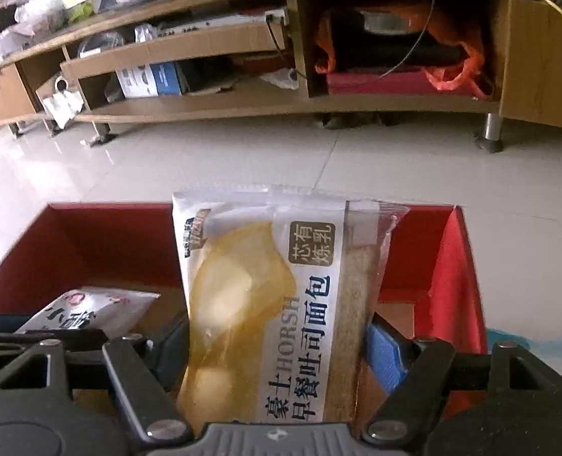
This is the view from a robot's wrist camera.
In camera coordinates, point (532, 182) has a depth of sixty-five centimetres.
The camera is separated from point (205, 52) by seventy-two centimetres.
Given point (315, 373) and point (269, 160), the farther one from the lens is point (269, 160).
From the look of it, point (350, 22) is sixty-nine centimetres from the camera.
The estimated depth of point (302, 157) from the camera is eighty-four centimetres.
Point (245, 360) sits twelve centimetres from the camera.
The distance of point (315, 373) from point (269, 160) is about seventy-six centimetres.
From point (205, 52) to point (532, 182) it is seventy-three centimetres.
